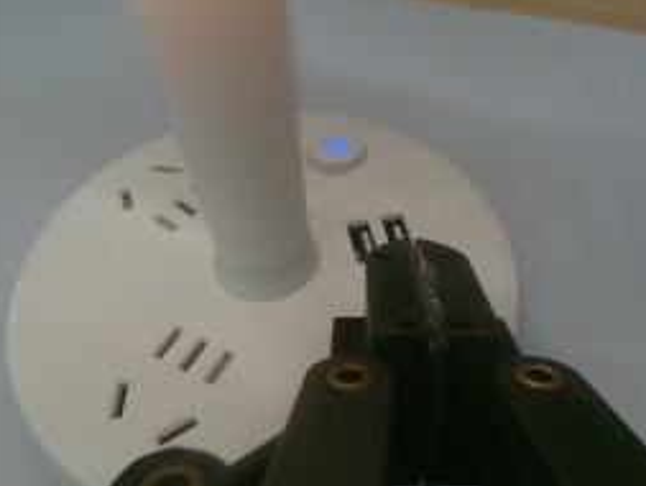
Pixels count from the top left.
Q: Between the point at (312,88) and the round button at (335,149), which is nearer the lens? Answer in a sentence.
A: The round button at (335,149) and the point at (312,88) differ in depth, and the closer of them is the round button at (335,149).
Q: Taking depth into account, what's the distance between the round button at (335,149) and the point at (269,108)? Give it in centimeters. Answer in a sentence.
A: A string stretched from the round button at (335,149) to the point at (269,108) would measure 6.1cm.
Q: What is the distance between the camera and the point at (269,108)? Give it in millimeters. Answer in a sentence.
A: The camera is separated from the point at (269,108) by 92mm.
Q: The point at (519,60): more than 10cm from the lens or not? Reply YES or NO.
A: YES
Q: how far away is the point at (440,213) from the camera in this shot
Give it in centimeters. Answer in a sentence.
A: In camera coordinates, the point at (440,213) has a depth of 13.8cm.
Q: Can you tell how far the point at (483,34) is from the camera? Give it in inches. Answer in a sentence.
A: The point at (483,34) sits 9.9in from the camera.
